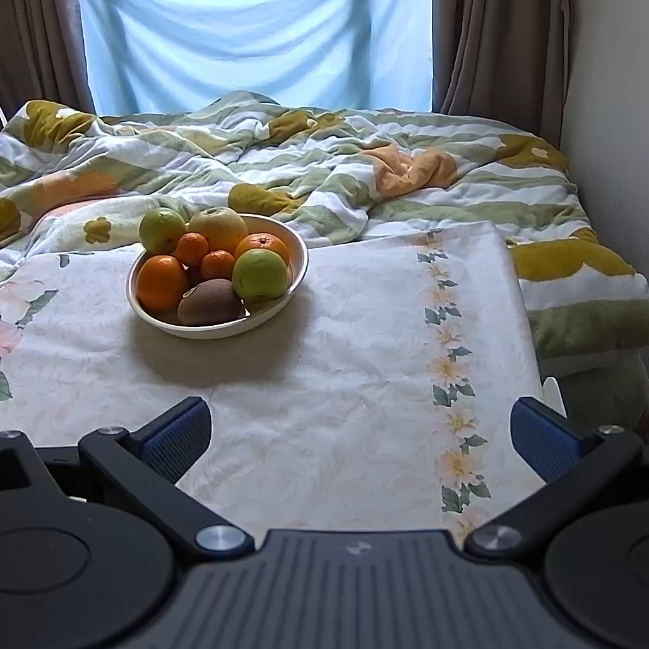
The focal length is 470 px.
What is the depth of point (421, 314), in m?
0.461
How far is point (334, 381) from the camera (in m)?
0.400
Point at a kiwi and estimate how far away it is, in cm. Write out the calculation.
Position in the image: (211, 302)
Edge pixels: (204, 281), (212, 324)
Size in pixels = sqrt((212 - 204)**2 + (324 - 281)**2) = 44 px
True size ~ 4.1 cm
Depth = focal length * true size / size in pixels = 470 * 4.1 / 44 = 43.8 cm
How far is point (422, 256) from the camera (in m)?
0.538
